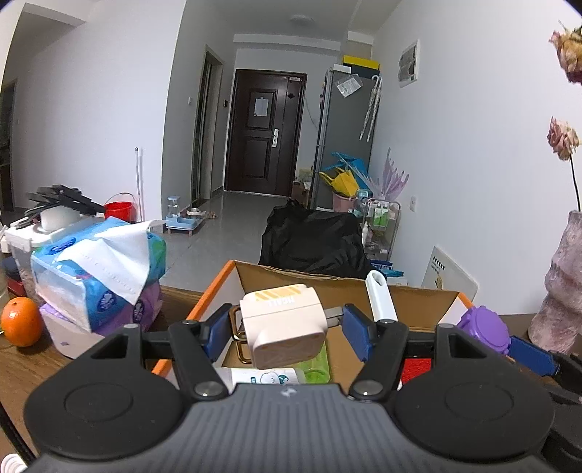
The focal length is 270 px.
| the surface at (224, 148) depth (from camera) | 4.23 metres |
| the surface at (224, 148) / the cream plug adapter at (282, 324) distance | 4.54 metres |
| the surface at (83, 91) camera range | 1.89 metres |
| more remote of the surface at (511, 245) and the cream plug adapter at (282, 324) | the surface at (511, 245) |
| depth to the surface at (268, 155) | 4.31 metres |
| the surface at (473, 314) depth (from camera) | 0.18 metres |
| farther object (the surface at (199, 146) | the surface at (421, 267)) | the surface at (199, 146) |
